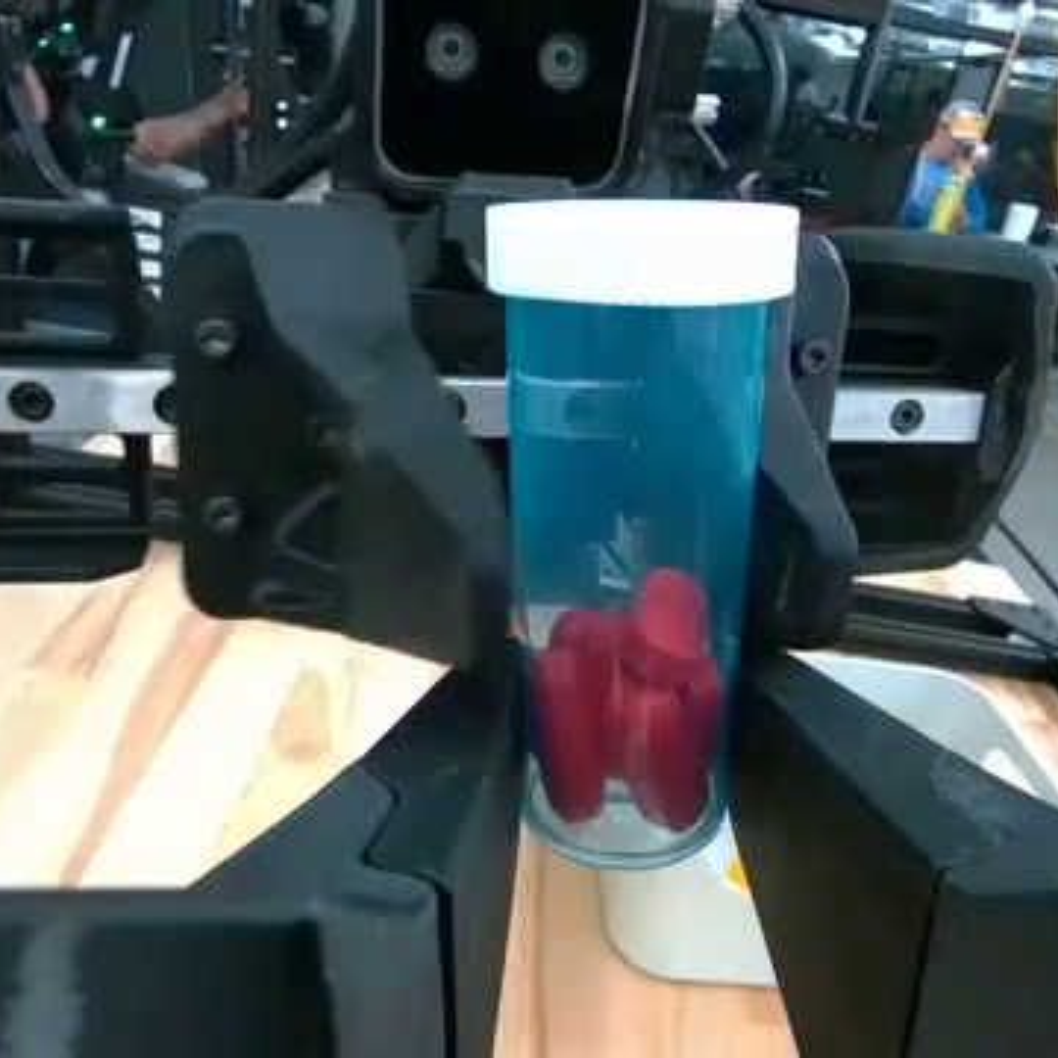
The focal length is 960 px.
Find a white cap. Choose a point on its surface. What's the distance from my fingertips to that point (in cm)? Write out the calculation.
Where the fingertips would meet: pixel (637, 687), depth ≈ 10.9 cm
White cap: pixel (595, 251), depth ≈ 7.8 cm
Forward = object depth − fingertip depth = 7.8 − 10.9 = -3.1 cm
Right of the fingertips ≈ -0.6 cm
Down from the fingertips ≈ -4.1 cm
Total distance = √(forward² + right² + down²) = √((-3.1)² + (-0.6)² + (-4.1)²) = 5.2 cm
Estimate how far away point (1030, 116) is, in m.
4.223
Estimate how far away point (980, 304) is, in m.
0.164
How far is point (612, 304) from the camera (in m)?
0.079
